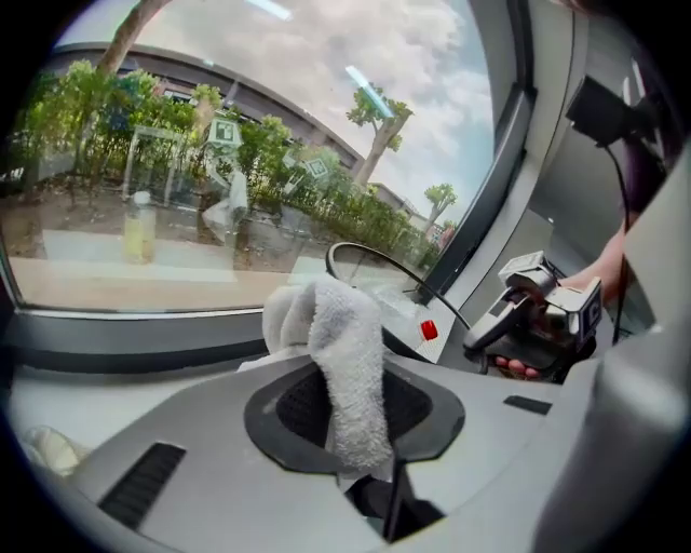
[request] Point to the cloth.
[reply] x=346, y=368
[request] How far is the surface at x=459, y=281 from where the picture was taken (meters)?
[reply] 1.605 meters
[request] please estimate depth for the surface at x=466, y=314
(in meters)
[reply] 1.545 meters
